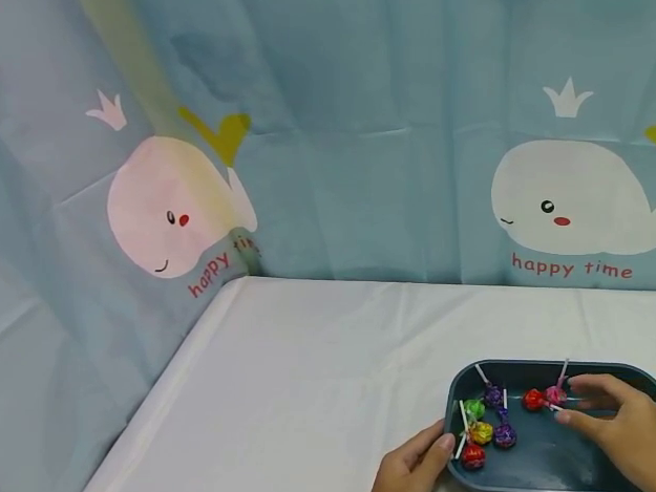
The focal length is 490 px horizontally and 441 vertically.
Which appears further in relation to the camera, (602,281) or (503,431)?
(602,281)

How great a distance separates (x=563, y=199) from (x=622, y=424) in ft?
1.060

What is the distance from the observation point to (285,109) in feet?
2.063

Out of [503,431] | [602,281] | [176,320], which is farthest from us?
[176,320]

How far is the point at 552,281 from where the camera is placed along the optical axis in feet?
2.305

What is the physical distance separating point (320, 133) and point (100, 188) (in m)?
0.254

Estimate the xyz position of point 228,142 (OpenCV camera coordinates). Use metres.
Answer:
(-0.122, -0.148, 0.686)

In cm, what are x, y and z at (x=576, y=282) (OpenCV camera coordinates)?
(37.8, 6.5, 69.2)

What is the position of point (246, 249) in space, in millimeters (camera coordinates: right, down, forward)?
(-130, 6, 893)

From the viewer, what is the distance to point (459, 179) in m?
0.624

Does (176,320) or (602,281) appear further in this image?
(176,320)

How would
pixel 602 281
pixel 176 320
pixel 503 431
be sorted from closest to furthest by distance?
pixel 503 431, pixel 602 281, pixel 176 320

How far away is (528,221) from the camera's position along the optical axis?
2.116 ft

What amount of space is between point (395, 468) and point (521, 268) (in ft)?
1.260

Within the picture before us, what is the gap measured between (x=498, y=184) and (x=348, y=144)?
205 mm

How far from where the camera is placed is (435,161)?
618mm

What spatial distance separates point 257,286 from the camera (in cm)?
85.2

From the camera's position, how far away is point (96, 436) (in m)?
0.642

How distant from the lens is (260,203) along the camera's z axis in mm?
753

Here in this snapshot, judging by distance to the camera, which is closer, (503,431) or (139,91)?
(503,431)

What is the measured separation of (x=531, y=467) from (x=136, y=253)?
56.1cm

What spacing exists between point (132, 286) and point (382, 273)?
333 mm

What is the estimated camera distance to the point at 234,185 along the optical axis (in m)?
0.752
